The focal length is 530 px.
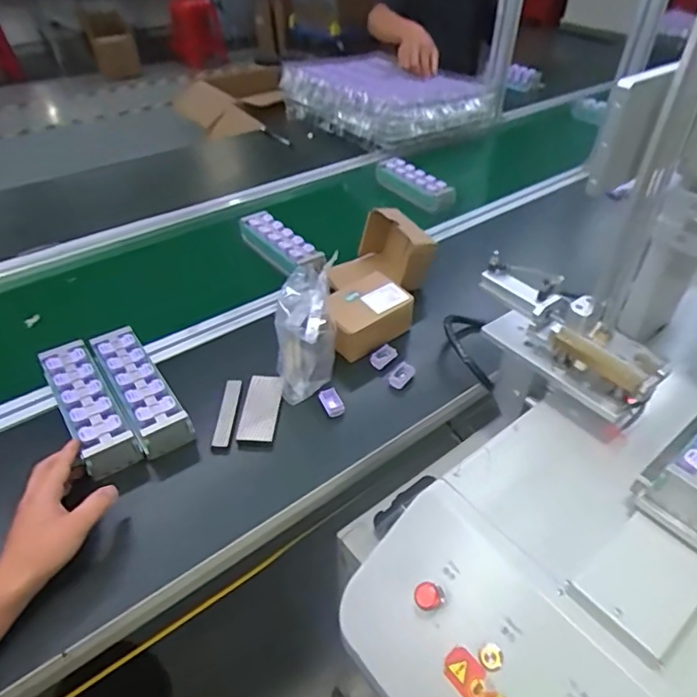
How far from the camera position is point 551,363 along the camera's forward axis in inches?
23.46

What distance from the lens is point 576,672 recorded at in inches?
16.63

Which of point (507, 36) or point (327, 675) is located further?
point (507, 36)

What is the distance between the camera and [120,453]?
0.584 m

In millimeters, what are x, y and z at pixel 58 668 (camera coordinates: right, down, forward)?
(-254, 281, 468)

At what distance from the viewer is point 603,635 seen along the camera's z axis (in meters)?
0.430

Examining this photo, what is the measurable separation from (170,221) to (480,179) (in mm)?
909

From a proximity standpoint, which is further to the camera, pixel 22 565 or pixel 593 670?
pixel 22 565

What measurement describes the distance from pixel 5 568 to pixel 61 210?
89.2 cm

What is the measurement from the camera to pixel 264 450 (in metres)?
0.630

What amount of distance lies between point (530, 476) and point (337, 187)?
2.622 ft

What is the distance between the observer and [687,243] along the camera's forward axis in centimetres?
56.5

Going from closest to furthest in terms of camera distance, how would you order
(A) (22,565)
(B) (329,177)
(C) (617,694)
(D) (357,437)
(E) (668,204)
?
(C) (617,694) < (A) (22,565) < (E) (668,204) < (D) (357,437) < (B) (329,177)

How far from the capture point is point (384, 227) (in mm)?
902

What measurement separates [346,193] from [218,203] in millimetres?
275

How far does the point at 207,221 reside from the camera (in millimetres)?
1030

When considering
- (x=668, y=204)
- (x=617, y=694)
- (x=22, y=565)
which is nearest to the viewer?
(x=617, y=694)

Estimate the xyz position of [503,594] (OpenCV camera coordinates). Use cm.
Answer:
(14.0, 22.1, 47.1)

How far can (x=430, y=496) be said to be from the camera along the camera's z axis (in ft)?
1.739

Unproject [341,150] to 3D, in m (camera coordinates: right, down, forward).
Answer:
(-0.017, -0.502, 1.354)

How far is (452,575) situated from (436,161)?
1208 mm

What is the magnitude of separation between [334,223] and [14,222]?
0.658 m

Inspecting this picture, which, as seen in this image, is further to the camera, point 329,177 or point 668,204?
point 329,177
